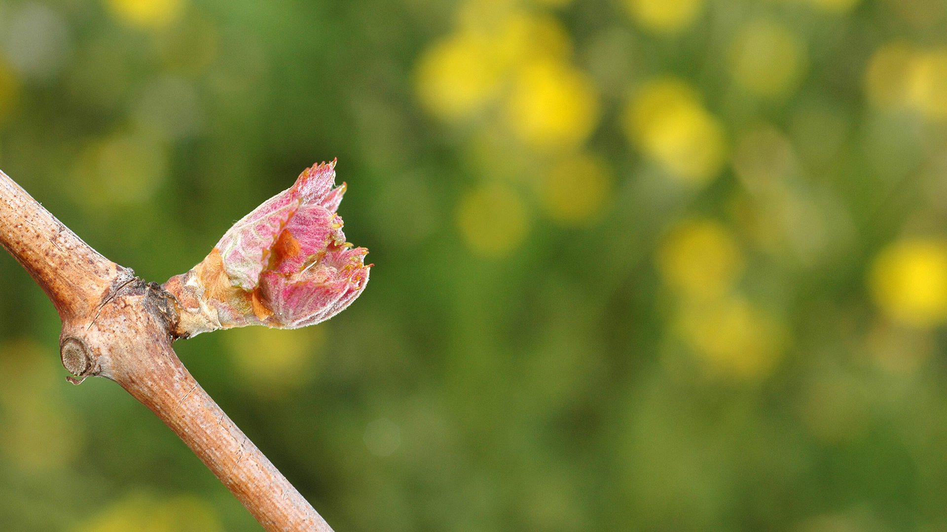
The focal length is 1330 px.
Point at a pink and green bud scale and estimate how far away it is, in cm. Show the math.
Pixel: (276, 263)
Opposite edges: (178, 327), (341, 223)
Size in pixels = sqrt((341 - 178)^2 + (327 - 223)^2) = 193 px
Actual size: about 2.0 cm
Distance = focal length * actual size / size in pixels = 1330 * 2.0 / 193 = 13.8 cm
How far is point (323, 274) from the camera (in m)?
0.138
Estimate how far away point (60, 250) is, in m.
0.130
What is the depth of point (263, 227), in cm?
13.6
